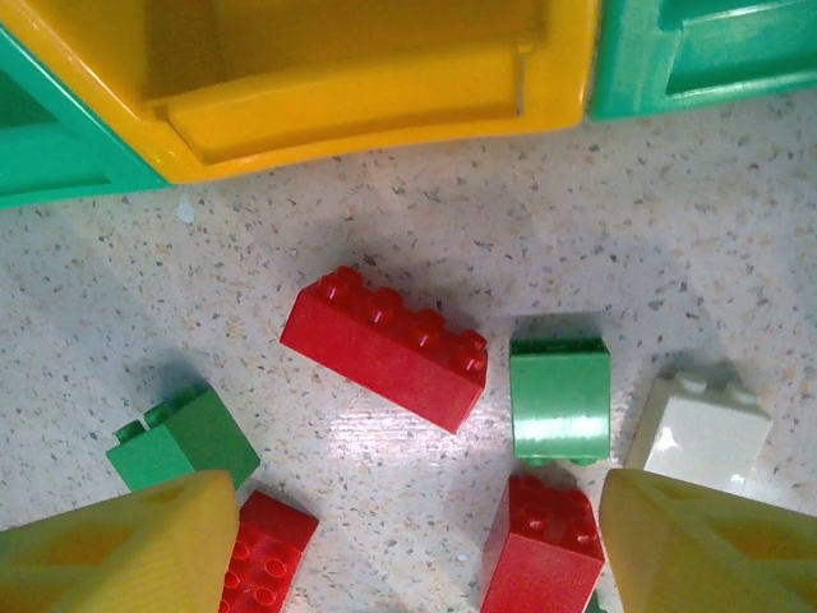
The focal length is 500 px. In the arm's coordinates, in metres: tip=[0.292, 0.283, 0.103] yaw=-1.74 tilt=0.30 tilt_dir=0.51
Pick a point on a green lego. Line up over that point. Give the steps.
Green lego: pixel (559, 377)
Where the gripper would land: (454, 381)
Gap right in the picture ≈ 0.032 m
Gap up in the picture ≈ -0.003 m
Picture right, in the arm's axes = (cos(yaw), sin(yaw)) = (cos(-1.74), sin(-1.74)) = (-0.168, -0.986)
Picture up, in the arm's axes = (-sin(yaw), cos(yaw)) = (0.986, -0.168)
Move = gap right × picture right + gap up × picture up = 0.032 × (-0.168, -0.986) + (-0.003) × (0.986, -0.168) = (-0.008, -0.031) m
New position = tip + move = (0.292, 0.283) + (-0.008, -0.031) = (0.284, 0.252) m
Distance to move = √((-0.008)² + (-0.031)²) = 0.032 m
Already lined up (within 0.02 m)? 0.032 ≥ 0.02, so no
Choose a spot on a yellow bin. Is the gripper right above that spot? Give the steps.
Yellow bin: pixel (220, 88)
Where the gripper would land: (454, 381)
Gap right in the picture ≈ -0.059 m
Gap up in the picture ≈ 0.083 m
Picture right, in the arm's axes = (cos(yaw), sin(yaw)) = (cos(-1.74), sin(-1.74)) = (-0.168, -0.986)
Picture up, in the arm's axes = (-sin(yaw), cos(yaw)) = (0.986, -0.168)
Move = gap right × picture right + gap up × picture up = -0.059 × (-0.168, -0.986) + 0.083 × (0.986, -0.168) = (0.092, 0.044) m
New position = tip + move = (0.292, 0.283) + (0.092, 0.044) = (0.384, 0.327) m
Distance to move = √(0.092² + 0.044²) = 0.102 m
Lined up (within 0.02 m)? 0.102 ≥ 0.02, so no
